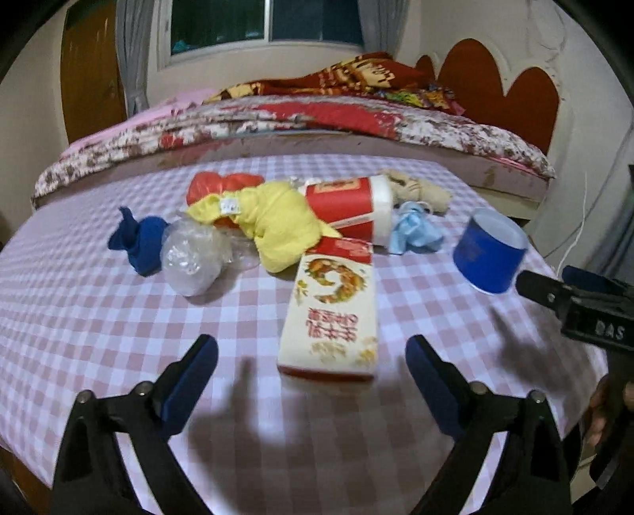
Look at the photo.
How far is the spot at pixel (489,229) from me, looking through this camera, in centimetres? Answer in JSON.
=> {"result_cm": 17.3}
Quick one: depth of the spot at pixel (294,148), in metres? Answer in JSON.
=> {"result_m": 0.473}
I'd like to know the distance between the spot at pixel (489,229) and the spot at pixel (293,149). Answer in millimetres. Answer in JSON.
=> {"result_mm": 422}
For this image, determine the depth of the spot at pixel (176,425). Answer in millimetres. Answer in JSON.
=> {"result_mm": 65}
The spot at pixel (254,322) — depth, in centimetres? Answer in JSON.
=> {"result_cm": 16.9}
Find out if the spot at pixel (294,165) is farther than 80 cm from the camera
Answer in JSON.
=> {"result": false}
